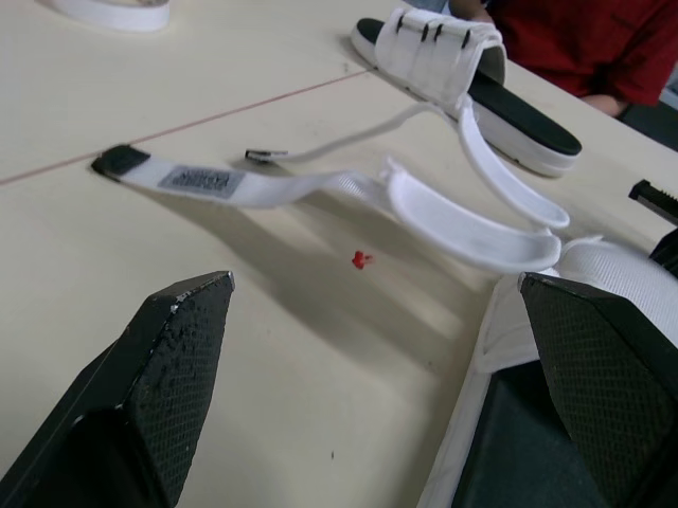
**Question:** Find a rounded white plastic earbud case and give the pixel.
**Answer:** I'd need a view that shows the rounded white plastic earbud case, and this one doesn't.

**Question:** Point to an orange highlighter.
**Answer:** I can't answer that: there isn't an orange highlighter in the photo.

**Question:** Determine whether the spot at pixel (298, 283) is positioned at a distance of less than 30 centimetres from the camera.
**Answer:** Yes

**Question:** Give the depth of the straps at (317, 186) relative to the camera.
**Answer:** About 17.6 centimetres

